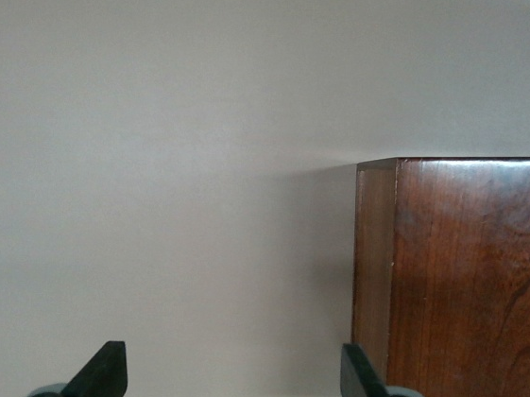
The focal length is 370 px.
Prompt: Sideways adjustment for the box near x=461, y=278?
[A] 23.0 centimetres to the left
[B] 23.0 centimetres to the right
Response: B

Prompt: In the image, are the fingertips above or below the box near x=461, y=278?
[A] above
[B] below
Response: B

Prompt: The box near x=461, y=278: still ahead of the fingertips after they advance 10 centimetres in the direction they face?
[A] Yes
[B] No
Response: A

